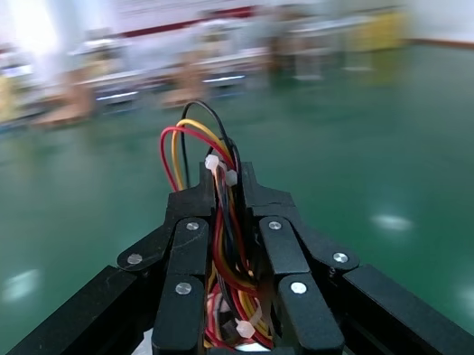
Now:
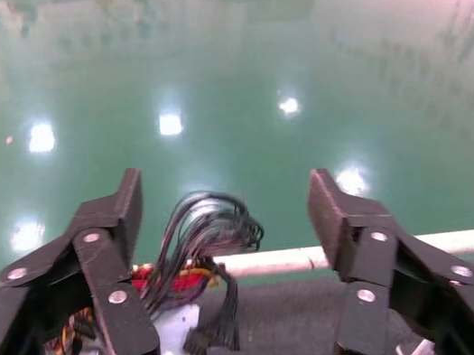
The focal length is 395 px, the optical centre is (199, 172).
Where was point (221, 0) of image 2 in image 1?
[310, 125]
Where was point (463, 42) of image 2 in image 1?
out of view
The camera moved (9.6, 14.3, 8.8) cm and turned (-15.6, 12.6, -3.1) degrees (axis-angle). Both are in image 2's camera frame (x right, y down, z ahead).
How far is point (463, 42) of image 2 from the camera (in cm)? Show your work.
Same point in image 1: out of view, so can't triangulate
Depth by eye ≈ 309.9 cm
